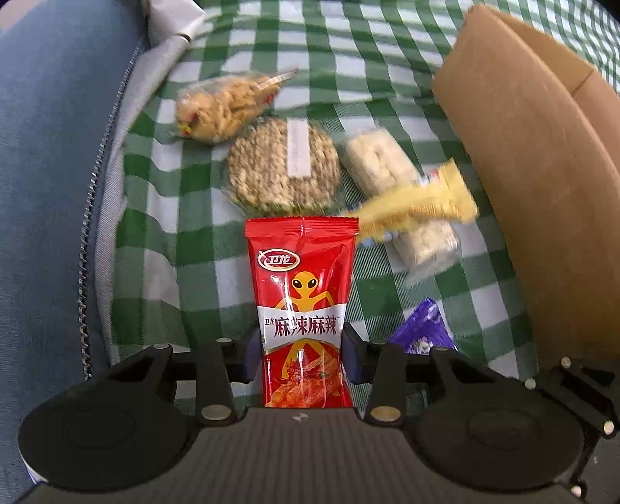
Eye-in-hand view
**Question:** Tell me if the spot at (x=340, y=204) is farther away than the spot at (x=422, y=238).
Options: Yes | No
**Answer:** Yes

**Question:** Could you estimate how far the spot at (x=458, y=370) is from the camera?
Options: 15.1 cm | 7.9 cm
**Answer:** 7.9 cm

**Question:** Less than 59 cm from the camera: is that where the spot at (x=310, y=90) is?
Options: Yes | No
**Answer:** Yes

**Question:** farther from camera: the spot at (x=405, y=26) or the spot at (x=450, y=299)?
Options: the spot at (x=450, y=299) | the spot at (x=405, y=26)
**Answer:** the spot at (x=405, y=26)

**Question:** What's the camera's distance to the spot at (x=445, y=123)?
Options: 60.0 cm | 25.0 cm | 16.2 cm | 38.7 cm
**Answer:** 25.0 cm

**Question:** Measure how far the spot at (x=450, y=299) and the spot at (x=340, y=204) are from each other.
Options: 10.9 cm | 22.0 cm
**Answer:** 10.9 cm

**Question:** How far is the spot at (x=310, y=90) located from the spot at (x=445, y=123)?
Options: 29.4 cm | 14.3 cm | 60.6 cm
**Answer:** 14.3 cm

